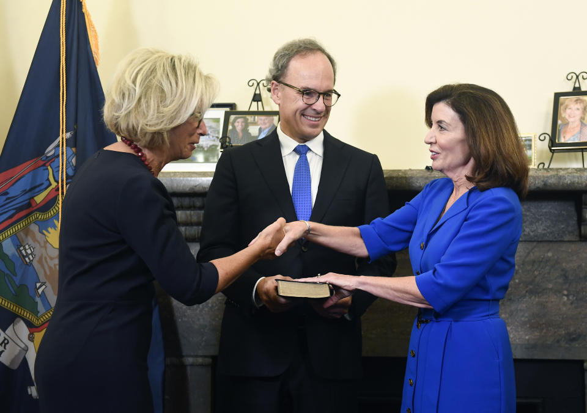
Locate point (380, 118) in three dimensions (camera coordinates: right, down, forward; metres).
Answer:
(0.46, -0.47, 2.99)

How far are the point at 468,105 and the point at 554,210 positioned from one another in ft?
3.80

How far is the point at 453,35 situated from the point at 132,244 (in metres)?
2.13

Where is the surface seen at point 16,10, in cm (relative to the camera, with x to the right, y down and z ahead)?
(-157, -111, 321)

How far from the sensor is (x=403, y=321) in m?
2.82

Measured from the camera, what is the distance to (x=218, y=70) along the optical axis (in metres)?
3.07

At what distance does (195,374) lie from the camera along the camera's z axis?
2.84 meters

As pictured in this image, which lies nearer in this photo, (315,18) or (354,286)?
(354,286)

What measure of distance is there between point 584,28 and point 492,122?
5.00 feet

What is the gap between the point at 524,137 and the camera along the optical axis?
2771 mm

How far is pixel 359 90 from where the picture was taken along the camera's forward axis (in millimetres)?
2992

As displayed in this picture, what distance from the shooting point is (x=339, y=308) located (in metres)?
2.02

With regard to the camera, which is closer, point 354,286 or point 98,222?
point 98,222

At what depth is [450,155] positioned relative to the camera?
1843 millimetres

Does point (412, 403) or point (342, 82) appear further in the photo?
point (342, 82)

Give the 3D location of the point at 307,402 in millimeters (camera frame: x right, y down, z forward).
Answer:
(51, 702, 2016)

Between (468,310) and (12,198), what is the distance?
2089mm

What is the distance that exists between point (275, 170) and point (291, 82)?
1.21 feet

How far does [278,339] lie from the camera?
6.70 ft

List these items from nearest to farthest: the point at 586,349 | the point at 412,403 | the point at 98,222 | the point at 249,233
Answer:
the point at 98,222
the point at 412,403
the point at 249,233
the point at 586,349

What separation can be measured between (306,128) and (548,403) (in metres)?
1.85

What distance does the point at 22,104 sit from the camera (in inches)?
106

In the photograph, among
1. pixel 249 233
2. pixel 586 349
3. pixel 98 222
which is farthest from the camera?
pixel 586 349
